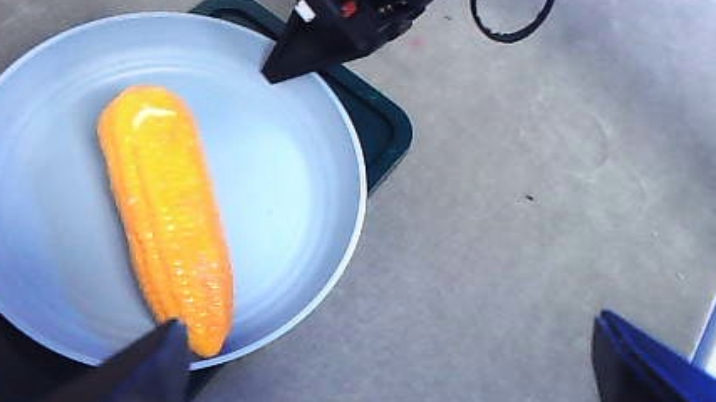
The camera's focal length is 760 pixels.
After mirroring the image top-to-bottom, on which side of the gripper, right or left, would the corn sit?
Left.
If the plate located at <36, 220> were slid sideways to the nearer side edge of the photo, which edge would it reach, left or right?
Left.
